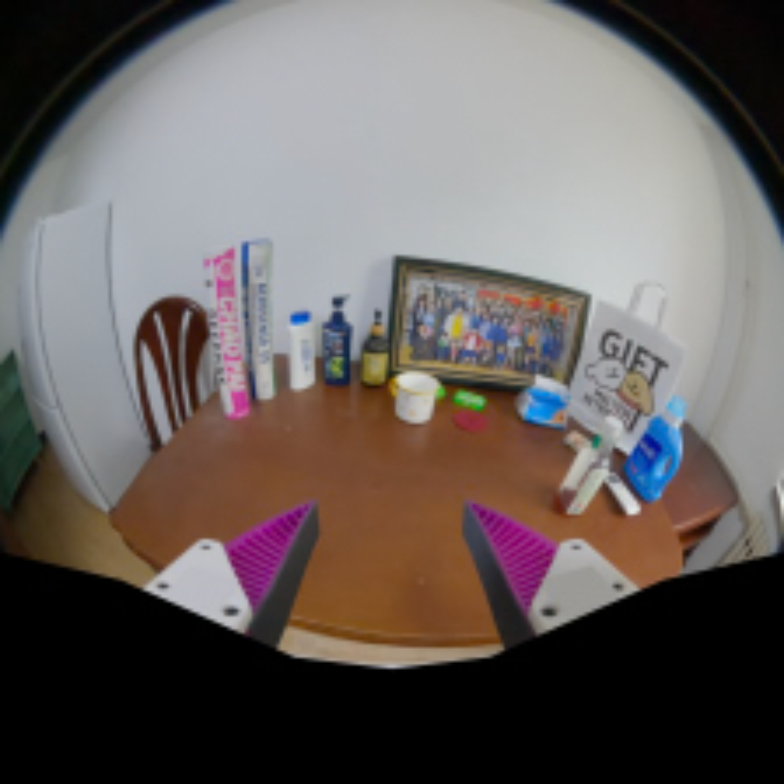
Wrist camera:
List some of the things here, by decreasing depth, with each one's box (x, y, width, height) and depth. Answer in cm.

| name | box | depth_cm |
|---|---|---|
| wooden chair | [133, 298, 77, 154] | 88.4 |
| framed group photo | [388, 256, 204, 132] | 82.9 |
| red coaster | [452, 410, 34, 20] | 74.5 |
| dark blue pump bottle | [322, 294, 32, 91] | 74.0 |
| blue tissue pack | [518, 374, 52, 56] | 72.7 |
| white bottle | [290, 312, 25, 80] | 71.0 |
| white mug | [388, 371, 53, 53] | 65.9 |
| white gift bag | [570, 284, 116, 168] | 60.9 |
| pink and white box | [203, 248, 45, 172] | 50.6 |

